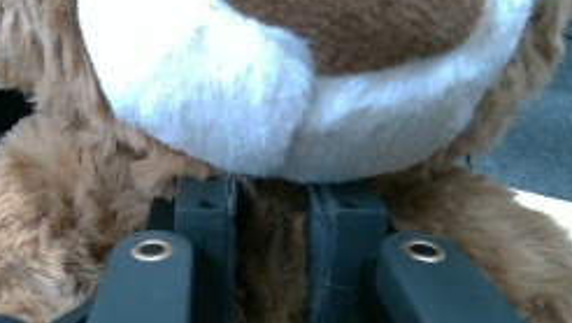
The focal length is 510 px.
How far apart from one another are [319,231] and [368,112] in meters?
0.021

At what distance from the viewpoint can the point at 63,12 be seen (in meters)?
0.082

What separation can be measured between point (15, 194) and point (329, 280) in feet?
0.204

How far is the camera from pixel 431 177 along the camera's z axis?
10.9 cm

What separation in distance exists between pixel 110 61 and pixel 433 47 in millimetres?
49

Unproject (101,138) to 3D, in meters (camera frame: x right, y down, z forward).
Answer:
(-0.035, -0.004, 0.092)

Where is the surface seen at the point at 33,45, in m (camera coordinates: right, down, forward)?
(-0.046, -0.021, 0.087)

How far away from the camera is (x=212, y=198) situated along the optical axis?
82mm

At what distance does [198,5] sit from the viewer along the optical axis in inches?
2.87

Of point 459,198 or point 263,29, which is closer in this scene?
point 263,29

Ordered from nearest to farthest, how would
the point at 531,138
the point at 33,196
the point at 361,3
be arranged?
the point at 361,3, the point at 33,196, the point at 531,138

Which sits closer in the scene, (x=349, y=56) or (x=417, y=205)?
(x=349, y=56)

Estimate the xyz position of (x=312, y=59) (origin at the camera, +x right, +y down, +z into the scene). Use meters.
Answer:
(0.004, -0.015, 0.075)

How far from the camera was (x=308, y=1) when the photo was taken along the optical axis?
0.072 metres

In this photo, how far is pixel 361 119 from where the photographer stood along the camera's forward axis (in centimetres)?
8.0

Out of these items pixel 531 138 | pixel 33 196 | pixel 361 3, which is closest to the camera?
pixel 361 3

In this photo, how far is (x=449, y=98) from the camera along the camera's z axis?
0.082 metres

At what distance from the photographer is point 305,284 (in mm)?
91

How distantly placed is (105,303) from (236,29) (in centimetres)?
4.2

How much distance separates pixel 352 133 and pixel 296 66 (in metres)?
0.014

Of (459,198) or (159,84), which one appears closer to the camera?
(159,84)

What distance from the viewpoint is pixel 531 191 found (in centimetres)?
127.1

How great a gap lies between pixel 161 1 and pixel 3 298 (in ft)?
0.184
